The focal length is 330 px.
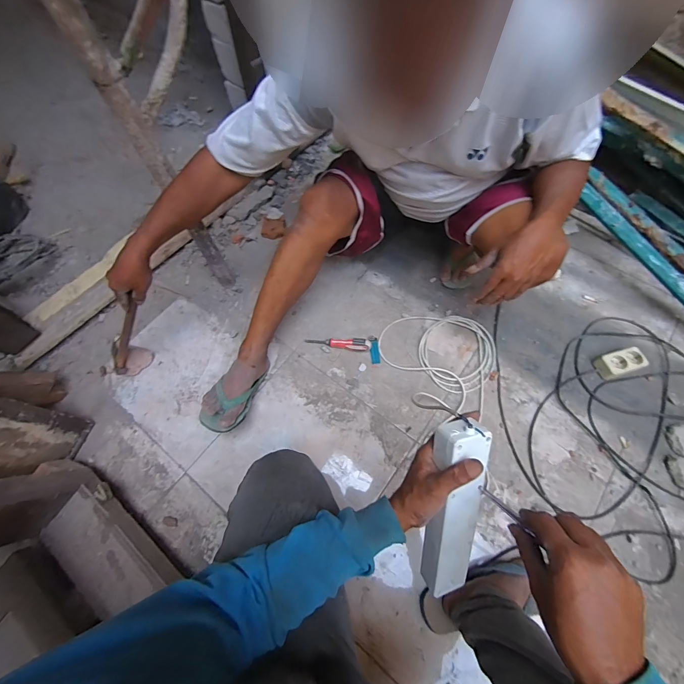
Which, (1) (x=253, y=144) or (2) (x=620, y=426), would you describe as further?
(2) (x=620, y=426)

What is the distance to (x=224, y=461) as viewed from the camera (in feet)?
2.63

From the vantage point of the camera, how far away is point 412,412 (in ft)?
2.73

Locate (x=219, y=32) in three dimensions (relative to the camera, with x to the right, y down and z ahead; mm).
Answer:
(-368, -930, 990)

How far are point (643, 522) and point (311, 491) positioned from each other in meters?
0.77

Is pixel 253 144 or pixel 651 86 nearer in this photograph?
pixel 253 144

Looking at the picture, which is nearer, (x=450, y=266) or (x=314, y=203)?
(x=314, y=203)

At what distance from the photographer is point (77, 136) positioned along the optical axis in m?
1.21

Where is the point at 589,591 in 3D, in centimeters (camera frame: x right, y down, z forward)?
(20.0, 20.3, 26.5)

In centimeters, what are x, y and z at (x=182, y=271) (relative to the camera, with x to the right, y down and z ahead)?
(-49.8, -22.1, 102.4)

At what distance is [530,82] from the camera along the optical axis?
0.50 metres

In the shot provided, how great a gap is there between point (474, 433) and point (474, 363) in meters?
0.55

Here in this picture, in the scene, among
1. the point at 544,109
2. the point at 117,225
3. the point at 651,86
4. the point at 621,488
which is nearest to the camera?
the point at 544,109

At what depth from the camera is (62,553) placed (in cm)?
66.4

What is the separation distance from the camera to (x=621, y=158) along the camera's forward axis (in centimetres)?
106.6

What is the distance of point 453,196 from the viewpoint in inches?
28.87

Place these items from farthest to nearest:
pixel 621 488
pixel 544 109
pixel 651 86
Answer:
pixel 651 86 > pixel 621 488 > pixel 544 109

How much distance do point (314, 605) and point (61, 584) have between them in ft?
2.06

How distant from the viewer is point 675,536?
0.70m

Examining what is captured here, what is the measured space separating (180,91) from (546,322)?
1.68 meters

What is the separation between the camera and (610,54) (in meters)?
0.42

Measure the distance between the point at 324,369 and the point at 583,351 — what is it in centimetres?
69.4

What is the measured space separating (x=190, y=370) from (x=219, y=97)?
47.69 inches
